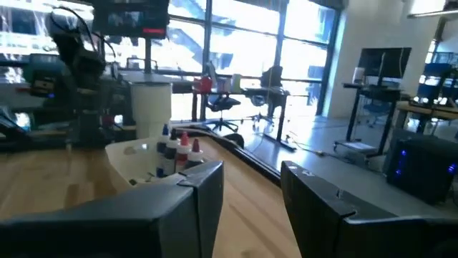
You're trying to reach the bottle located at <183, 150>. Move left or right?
Left

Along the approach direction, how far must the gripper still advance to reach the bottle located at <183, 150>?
318 mm

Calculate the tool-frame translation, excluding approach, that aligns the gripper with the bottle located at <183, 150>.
Left: 109 mm and down: 143 mm

